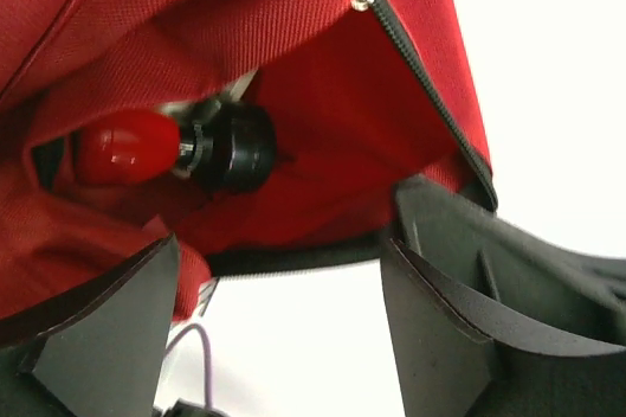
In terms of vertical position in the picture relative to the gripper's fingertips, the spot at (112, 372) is further down.
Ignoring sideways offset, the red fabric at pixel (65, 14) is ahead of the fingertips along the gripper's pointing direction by 0.015 m.
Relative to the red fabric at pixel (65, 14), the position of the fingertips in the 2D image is lower.
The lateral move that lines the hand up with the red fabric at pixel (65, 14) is 0.046 m to the left.
